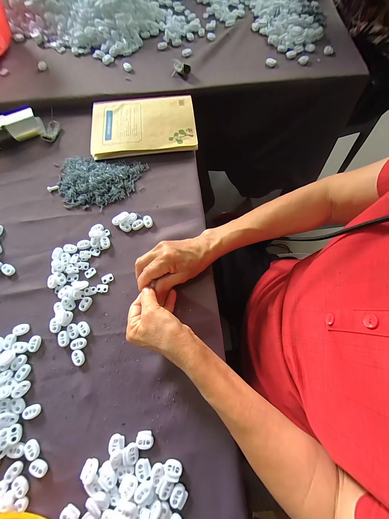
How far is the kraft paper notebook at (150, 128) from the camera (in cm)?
39.6
